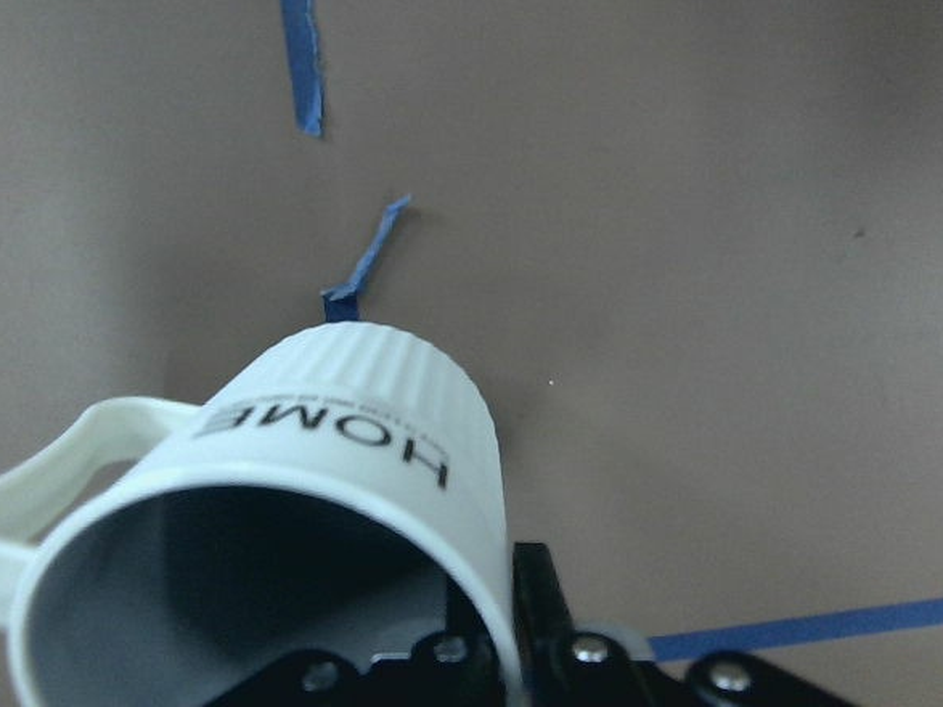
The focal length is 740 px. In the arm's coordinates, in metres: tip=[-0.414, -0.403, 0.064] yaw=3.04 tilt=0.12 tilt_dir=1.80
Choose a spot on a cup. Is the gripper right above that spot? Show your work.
Cup: at (296, 513)
Going straight down, the gripper lands at: (470, 464)
Gap right in the picture ≈ -0.051 m
Gap up in the picture ≈ -0.005 m
Picture right, in the arm's axes = (cos(yaw), sin(yaw)) = (cos(3.04), sin(3.04)) = (-0.995, 0.101)
Picture up, in the arm's axes = (-sin(yaw), cos(yaw)) = (-0.101, -0.995)
Move = gap right × picture right + gap up × picture up = -0.051 × (-0.995, 0.101) + (-0.005) × (-0.101, -0.995) = (0.051, 0.000) m
Goal = tip + move = (-0.414, -0.403) + (0.051, 0.000) = (-0.363, -0.403) m
Distance to move = √(0.051² + 0.000²) = 0.051 m
Lined up (within 0.02 m)? 0.051 ≥ 0.02, so no
